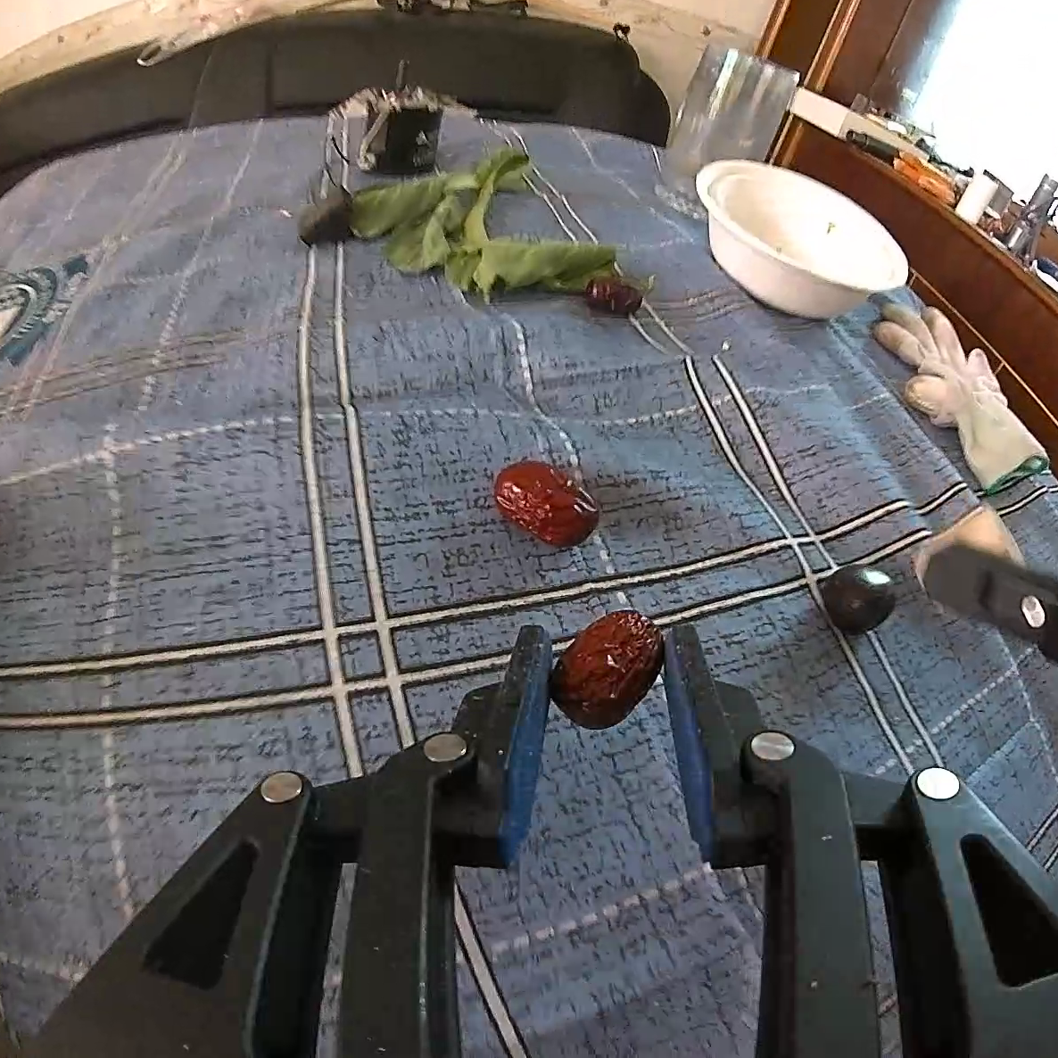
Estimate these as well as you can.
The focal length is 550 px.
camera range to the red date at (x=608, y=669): 11.5 centimetres
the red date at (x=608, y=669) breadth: 2.0 centimetres
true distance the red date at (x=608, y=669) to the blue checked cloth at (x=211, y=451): 13.1 centimetres
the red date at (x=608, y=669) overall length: 2.9 centimetres
